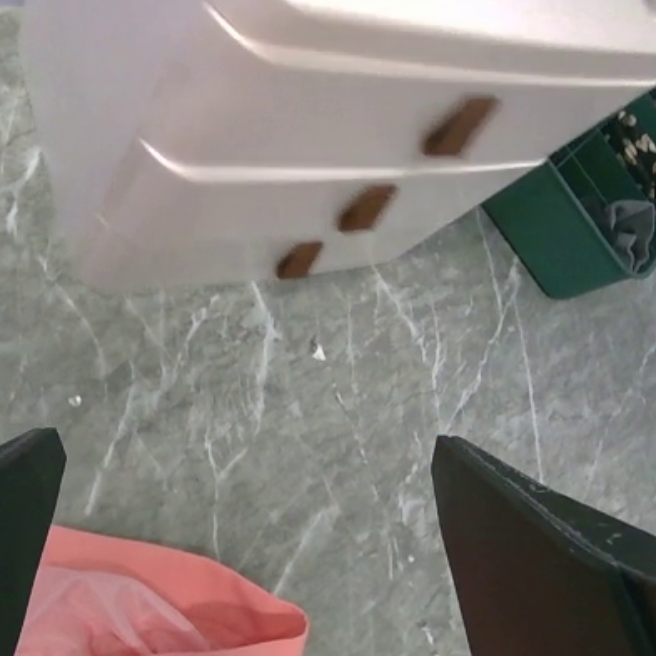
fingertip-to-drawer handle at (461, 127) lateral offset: 9 cm to the right.
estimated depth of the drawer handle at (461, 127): 31 cm.
